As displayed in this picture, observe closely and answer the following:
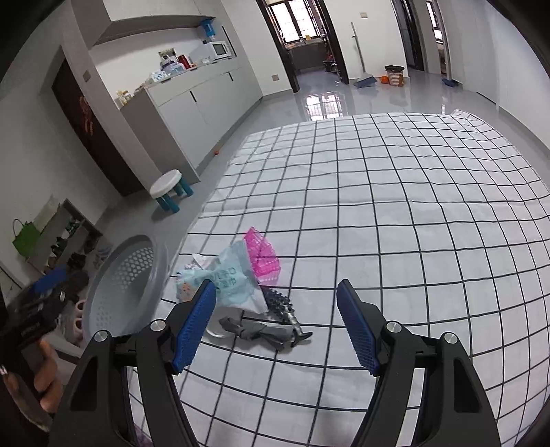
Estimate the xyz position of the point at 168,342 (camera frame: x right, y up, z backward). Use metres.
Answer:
(-0.042, -0.042, -0.067)

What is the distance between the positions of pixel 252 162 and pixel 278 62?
2.938 metres

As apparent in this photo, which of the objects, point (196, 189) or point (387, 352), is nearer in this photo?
point (387, 352)

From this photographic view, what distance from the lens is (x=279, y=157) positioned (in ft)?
1.333

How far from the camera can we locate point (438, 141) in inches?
11.47

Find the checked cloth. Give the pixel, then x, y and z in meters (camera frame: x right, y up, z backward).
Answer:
(378, 205), at (0.131, 0.037, -0.246)

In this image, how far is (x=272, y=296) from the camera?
203 millimetres

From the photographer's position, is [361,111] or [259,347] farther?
[361,111]

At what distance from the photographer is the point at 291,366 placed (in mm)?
164

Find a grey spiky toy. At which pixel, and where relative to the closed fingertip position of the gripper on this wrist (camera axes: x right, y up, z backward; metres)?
(279, 302), offset (0.002, -0.029, -0.067)

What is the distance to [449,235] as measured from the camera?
0.603 ft

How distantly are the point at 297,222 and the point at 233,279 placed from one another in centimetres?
11.9

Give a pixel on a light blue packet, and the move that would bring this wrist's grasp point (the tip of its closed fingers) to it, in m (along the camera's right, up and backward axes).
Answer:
(227, 278), offset (-0.047, -0.005, -0.063)

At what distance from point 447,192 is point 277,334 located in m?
0.283

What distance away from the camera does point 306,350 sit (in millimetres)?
170

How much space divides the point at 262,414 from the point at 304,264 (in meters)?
0.164

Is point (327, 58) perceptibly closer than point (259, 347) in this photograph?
No

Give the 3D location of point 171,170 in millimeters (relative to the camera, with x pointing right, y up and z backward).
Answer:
(-831, 504, -1472)

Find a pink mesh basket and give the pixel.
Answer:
(263, 256)

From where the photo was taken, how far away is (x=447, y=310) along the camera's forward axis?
0.140m

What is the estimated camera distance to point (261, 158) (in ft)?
1.399
